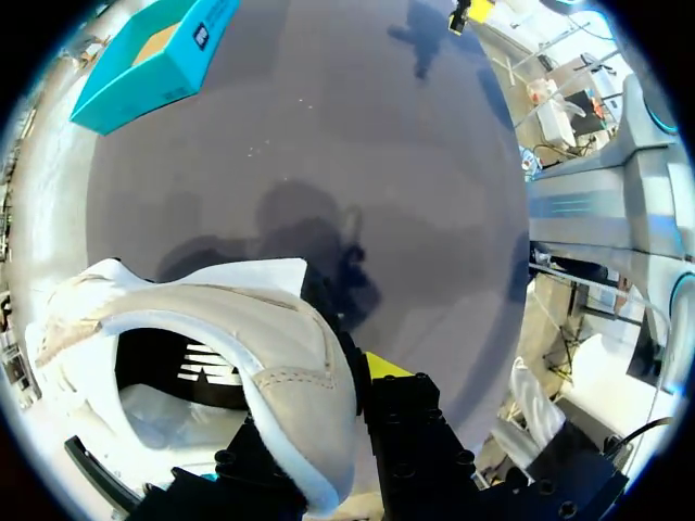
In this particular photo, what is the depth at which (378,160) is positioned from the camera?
0.32 m

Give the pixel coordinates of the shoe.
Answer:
(251,338)

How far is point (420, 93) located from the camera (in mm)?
312

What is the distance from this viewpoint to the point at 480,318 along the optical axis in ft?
1.24

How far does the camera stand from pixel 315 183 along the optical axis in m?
0.31

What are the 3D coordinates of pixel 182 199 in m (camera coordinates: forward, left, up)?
(0.285, 0.256, 0.105)

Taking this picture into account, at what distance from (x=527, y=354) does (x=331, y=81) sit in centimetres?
221.3

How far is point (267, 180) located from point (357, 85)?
224mm

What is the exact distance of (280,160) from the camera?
30.0cm

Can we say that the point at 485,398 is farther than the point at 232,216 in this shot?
Yes

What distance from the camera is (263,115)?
0.939ft

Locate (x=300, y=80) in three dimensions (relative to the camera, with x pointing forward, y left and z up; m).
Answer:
(0.284, 0.075, 0.307)

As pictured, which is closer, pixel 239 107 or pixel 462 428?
pixel 239 107

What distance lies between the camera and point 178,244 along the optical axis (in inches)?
11.50

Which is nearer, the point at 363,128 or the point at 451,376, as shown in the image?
the point at 363,128

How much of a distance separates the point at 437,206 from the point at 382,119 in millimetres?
166

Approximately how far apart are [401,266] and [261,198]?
0.756ft

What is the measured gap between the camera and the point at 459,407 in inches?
15.87
